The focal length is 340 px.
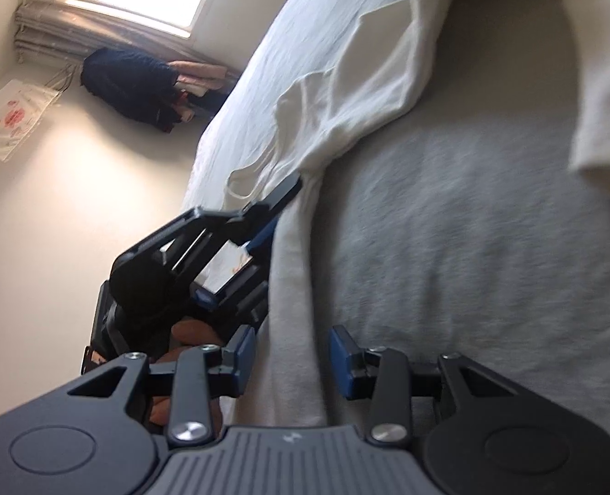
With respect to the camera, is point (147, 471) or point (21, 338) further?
point (21, 338)

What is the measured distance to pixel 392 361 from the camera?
0.297ft

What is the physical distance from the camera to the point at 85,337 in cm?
166.1

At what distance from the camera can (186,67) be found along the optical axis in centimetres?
225.0

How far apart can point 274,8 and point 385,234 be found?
8.201 feet

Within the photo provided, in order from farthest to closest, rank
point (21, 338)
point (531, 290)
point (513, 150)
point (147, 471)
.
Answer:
point (21, 338), point (513, 150), point (531, 290), point (147, 471)

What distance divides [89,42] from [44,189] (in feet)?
4.253

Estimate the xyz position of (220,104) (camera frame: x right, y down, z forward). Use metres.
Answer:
(-0.694, -1.191, 2.594)

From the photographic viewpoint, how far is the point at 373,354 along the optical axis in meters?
0.099

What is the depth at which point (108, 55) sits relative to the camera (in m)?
2.019

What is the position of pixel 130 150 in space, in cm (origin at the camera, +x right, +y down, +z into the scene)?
(-132.9, -75.2, 229.2)

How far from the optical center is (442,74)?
0.664 feet

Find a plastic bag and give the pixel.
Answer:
[4, 122]

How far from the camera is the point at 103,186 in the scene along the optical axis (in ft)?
6.795

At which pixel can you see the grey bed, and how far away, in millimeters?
(471, 268), 146 millimeters

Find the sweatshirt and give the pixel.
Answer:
(355, 100)

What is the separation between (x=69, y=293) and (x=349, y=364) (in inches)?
85.38

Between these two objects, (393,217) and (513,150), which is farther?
(393,217)

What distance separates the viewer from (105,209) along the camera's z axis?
2.025 metres

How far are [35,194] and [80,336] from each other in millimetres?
1028

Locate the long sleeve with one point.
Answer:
(608, 86)
